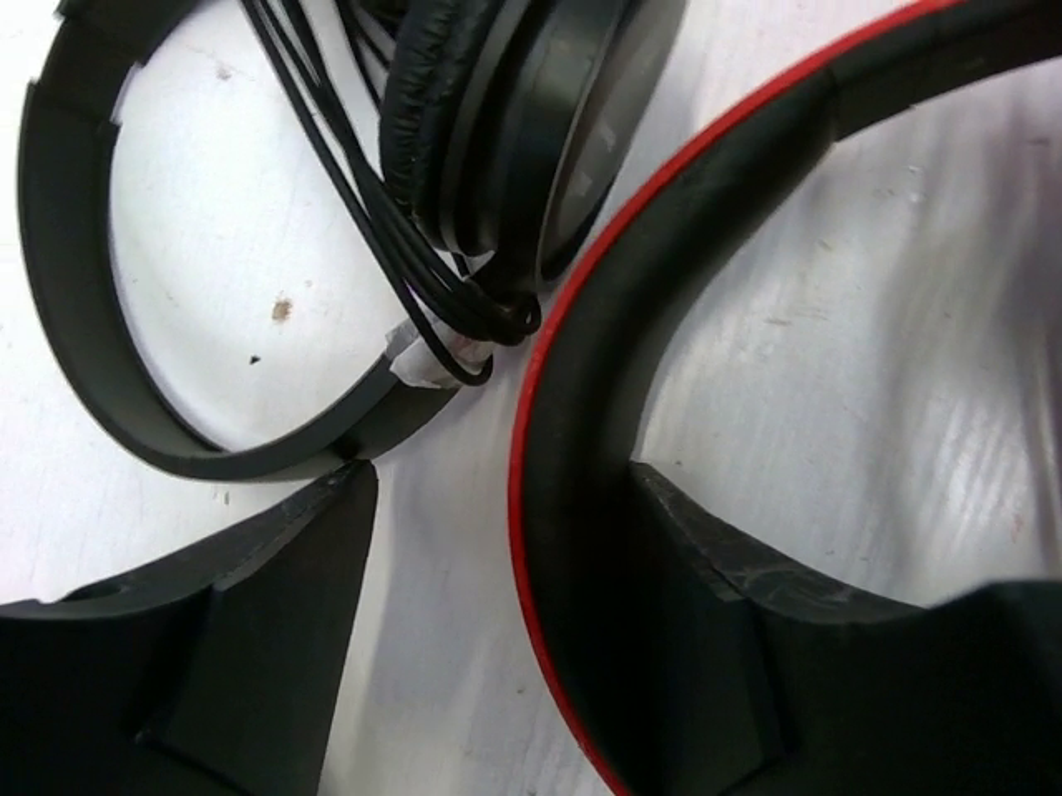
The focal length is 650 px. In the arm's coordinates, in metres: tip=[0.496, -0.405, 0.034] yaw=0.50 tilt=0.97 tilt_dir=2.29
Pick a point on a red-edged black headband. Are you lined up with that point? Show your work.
Red-edged black headband: at (579, 413)
Spot straight below the gripper: (509, 475)
Error right in the image ≈ 0.022 m
Error up in the image ≈ 0.014 m
Image right, in the arm's axes = (cos(yaw), sin(yaw)) = (cos(0.50), sin(0.50)) = (0.878, 0.479)
Image up, in the arm's axes = (-sin(yaw), cos(yaw)) = (-0.479, 0.878)
Move = error right * image right + error up * image up = 0.022 * (0.878, 0.479) + 0.014 * (-0.479, 0.878) = (0.013, 0.023) m
New position = tip + move = (0.496, -0.405) + (0.013, 0.023) = (0.509, -0.382) m
Distance to move = sqrt(0.013^2 + 0.023^2) = 0.026 m
Lined up (within 0.02 m)? 0.026 >= 0.02, so no
